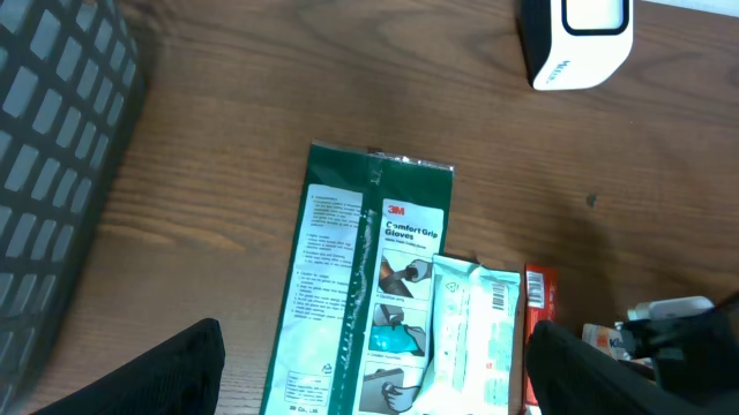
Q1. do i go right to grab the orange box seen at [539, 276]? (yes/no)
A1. yes

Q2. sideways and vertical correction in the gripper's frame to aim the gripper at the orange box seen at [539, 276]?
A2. right: 6.3 in; down: 5.6 in

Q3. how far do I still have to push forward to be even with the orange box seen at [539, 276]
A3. approximately 8.7 in

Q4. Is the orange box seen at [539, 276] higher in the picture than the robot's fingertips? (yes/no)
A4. yes

